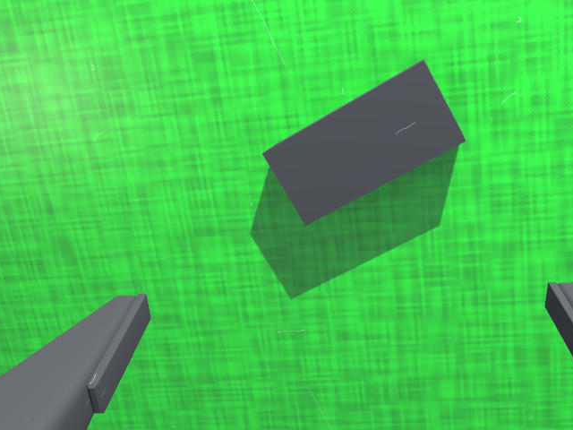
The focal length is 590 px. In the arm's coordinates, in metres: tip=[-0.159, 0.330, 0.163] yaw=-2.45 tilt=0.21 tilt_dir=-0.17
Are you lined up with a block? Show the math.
Block: pixel (365, 143)
Spot straight below the gripper: (393, 147)
Offset right in the picture ≈ -0.015 m
Offset up in the picture ≈ 0.002 m
Picture right, in the arm's axes = (cos(yaw), sin(yaw)) = (cos(-2.45), sin(-2.45)) = (-0.770, -0.638)
Picture up, in the arm's axes = (-sin(yaw), cos(yaw)) = (0.638, -0.770)
Move = offset right · picture right + offset up · picture up = -0.015 · (-0.770, -0.638) + 0.002 · (0.638, -0.770) = (0.013, 0.008) m
Target = tip + move = (-0.159, 0.330) + (0.013, 0.008) = (-0.146, 0.338) m
Length of the move = √(0.013² + 0.008²) = 0.015 m
Lined up (within 0.02 m)? 0.015 < 0.02, so yes
